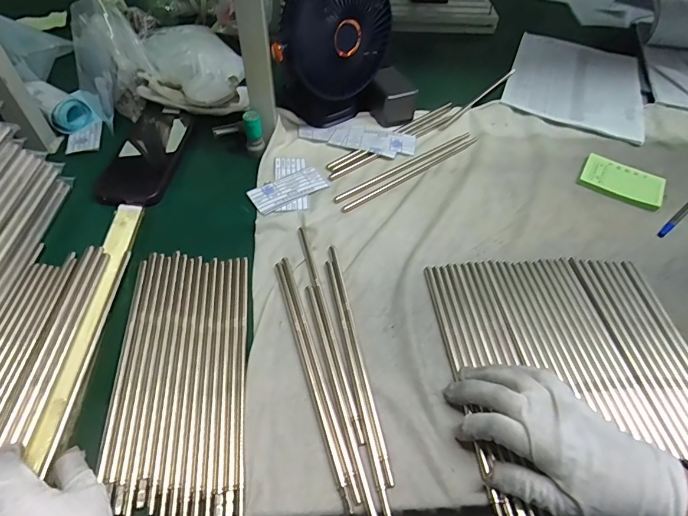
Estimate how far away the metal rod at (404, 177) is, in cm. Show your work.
Opposite edges: (341, 207), (477, 139)
Physical span ≈ 19.5 cm
Apparent span = sqrt((477 - 341)^2 + (207 - 139)^2) = 152 px
Focal length ≈ 410 px
Distance from the camera = focal length * physical span / apparent span = 410 * 19.5 / 152 = 52.6 cm
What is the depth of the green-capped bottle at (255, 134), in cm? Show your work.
Opposite edges: (249, 109), (256, 154)
Physical span ≈ 5.7 cm
Apparent span = sqrt((256 - 249)^2 + (154 - 109)^2) = 46 px
Distance from the camera = focal length * physical span / apparent span = 410 * 5.7 / 46 = 50.8 cm
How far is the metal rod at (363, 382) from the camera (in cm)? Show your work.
Opposite edges: (328, 248), (389, 488)
Physical span ≈ 23.0 cm
Apparent span = sqrt((389 - 328)^2 + (488 - 248)^2) = 248 px
Distance from the camera = focal length * physical span / apparent span = 410 * 23.0 / 248 = 38.0 cm
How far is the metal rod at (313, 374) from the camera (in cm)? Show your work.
Opposite edges: (281, 260), (354, 510)
Physical span ≈ 23.3 cm
Apparent span = sqrt((354 - 281)^2 + (510 - 260)^2) = 260 px
Distance from the camera = focal length * physical span / apparent span = 410 * 23.3 / 260 = 36.7 cm
